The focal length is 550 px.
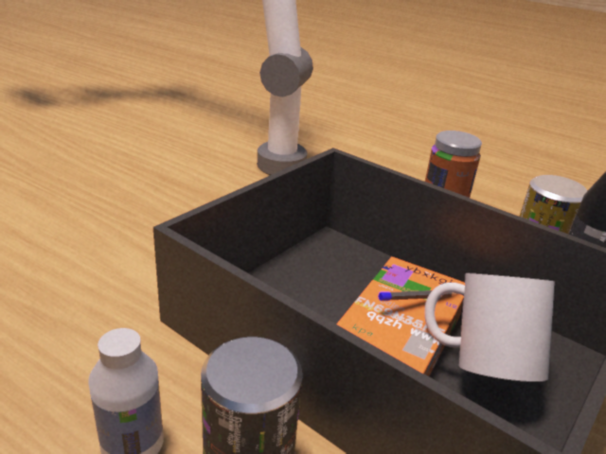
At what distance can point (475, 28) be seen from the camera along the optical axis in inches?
89.25

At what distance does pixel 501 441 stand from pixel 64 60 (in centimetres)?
143.1

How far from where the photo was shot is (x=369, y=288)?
60.7 centimetres

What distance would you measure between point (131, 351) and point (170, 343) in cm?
17.2

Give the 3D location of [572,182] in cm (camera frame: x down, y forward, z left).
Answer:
(-6.0, 72.9, -35.8)

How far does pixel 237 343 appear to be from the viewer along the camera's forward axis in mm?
420

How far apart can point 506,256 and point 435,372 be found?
0.167m

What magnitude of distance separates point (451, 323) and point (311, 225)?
25.3 centimetres

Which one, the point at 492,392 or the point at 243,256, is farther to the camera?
the point at 243,256

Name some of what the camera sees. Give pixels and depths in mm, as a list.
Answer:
- pencil (408, 295): 569 mm
- can (250, 398): 375 mm
- bottle (126, 396): 405 mm
- mug (500, 325): 486 mm

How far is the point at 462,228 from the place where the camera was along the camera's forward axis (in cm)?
65.3

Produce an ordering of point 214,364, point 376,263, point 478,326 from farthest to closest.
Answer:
point 376,263
point 478,326
point 214,364

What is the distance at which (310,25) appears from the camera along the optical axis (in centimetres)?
207.6

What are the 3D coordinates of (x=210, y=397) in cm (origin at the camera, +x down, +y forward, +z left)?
(11.8, 37.9, 6.4)

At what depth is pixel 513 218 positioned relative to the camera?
60.8cm

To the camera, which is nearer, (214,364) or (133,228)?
(214,364)

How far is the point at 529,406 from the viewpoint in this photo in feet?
1.735

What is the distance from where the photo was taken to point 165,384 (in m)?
0.522
